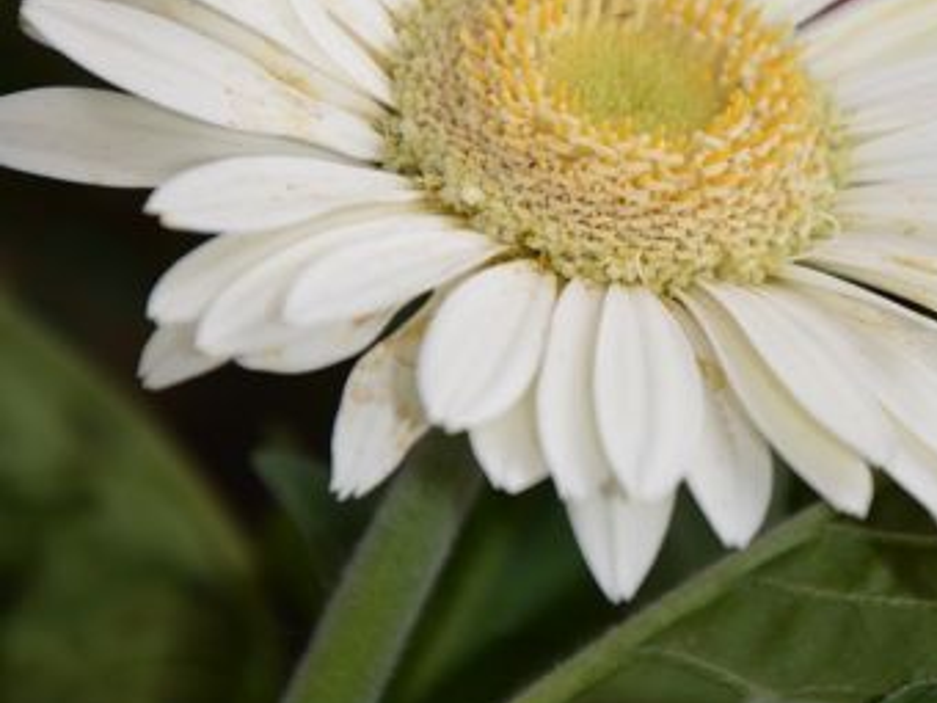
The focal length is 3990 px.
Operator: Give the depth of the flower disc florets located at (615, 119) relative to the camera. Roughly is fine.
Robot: I'd say 27 cm.
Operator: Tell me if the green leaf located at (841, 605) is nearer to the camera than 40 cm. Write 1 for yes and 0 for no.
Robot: 1
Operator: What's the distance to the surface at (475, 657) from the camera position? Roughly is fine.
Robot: Somewhere near 29 cm.
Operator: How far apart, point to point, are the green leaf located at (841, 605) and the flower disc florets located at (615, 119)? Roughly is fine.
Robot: roughly 4 cm
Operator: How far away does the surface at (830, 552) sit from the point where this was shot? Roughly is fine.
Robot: I'd say 26 cm.
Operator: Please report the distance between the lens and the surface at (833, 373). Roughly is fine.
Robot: Approximately 24 cm.
